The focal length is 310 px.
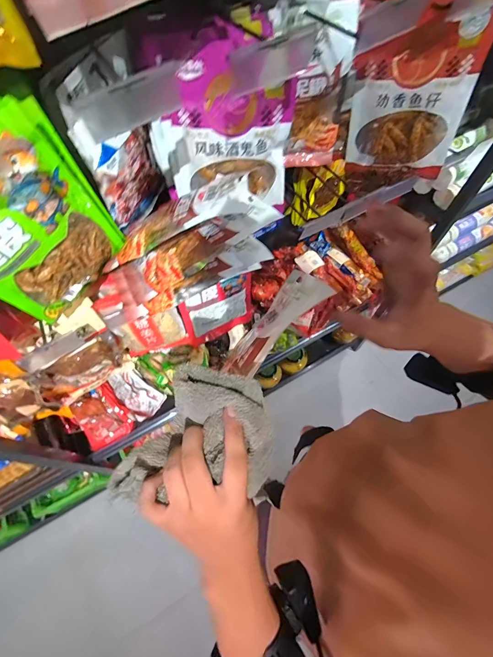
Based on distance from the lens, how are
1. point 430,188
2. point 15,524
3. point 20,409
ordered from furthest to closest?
point 15,524, point 430,188, point 20,409

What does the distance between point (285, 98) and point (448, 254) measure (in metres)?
1.06

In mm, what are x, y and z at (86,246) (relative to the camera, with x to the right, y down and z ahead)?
(-250, -129, 477)

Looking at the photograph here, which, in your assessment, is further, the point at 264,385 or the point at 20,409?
the point at 264,385

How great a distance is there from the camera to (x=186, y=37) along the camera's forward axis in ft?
1.35

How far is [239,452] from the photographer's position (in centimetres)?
26.3

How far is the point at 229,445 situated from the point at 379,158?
67.1 centimetres

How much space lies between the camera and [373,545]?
0.27 m

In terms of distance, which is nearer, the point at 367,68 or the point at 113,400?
the point at 367,68

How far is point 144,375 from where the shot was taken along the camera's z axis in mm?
973

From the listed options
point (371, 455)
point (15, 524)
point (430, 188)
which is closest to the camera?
point (371, 455)

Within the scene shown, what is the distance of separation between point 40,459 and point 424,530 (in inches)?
29.42

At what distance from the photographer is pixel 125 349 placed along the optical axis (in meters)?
0.78

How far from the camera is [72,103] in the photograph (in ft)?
1.31

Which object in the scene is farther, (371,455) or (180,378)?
(371,455)

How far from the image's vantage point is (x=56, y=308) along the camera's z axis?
49.0 centimetres

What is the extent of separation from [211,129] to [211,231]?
159 millimetres

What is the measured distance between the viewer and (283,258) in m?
1.19

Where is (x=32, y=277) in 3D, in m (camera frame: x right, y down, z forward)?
(-0.304, -0.073, 0.430)

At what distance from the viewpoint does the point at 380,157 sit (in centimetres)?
66.0

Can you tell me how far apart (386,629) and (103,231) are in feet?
1.85

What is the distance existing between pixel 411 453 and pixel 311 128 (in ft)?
2.00

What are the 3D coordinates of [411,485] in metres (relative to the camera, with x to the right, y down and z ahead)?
(0.142, 0.136, 0.275)
